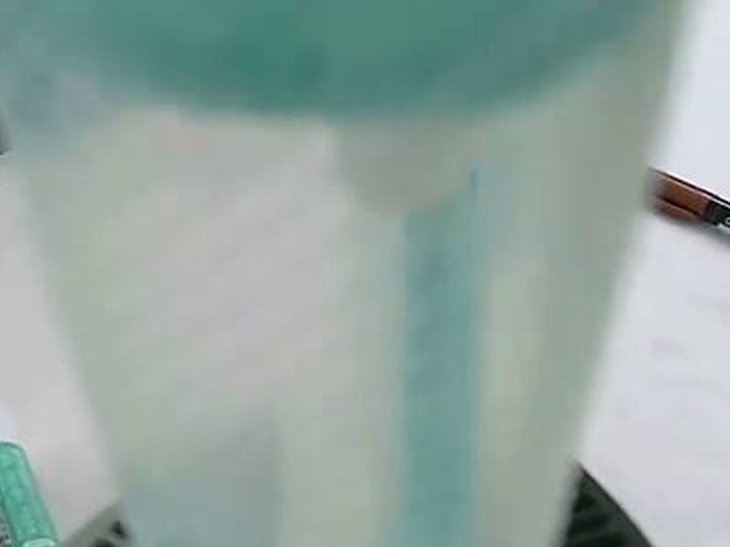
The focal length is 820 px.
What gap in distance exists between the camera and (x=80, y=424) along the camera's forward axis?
0.26 metres

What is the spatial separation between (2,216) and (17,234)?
18 mm

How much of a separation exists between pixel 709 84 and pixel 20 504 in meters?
0.37

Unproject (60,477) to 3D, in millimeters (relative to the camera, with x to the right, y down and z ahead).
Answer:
(-93, 62, 246)

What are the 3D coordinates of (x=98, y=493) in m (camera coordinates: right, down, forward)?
(-0.079, 0.065, 0.240)

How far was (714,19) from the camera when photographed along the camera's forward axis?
0.48 metres

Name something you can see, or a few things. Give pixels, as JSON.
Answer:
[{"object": "pouch", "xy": [341, 292]}]

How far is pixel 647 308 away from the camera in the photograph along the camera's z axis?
29.6 cm

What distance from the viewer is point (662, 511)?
0.760ft

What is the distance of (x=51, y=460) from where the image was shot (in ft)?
0.82

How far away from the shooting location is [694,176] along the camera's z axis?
357mm

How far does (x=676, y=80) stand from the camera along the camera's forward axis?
422 millimetres

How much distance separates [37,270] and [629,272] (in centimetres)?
23.5

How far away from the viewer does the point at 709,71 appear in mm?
431
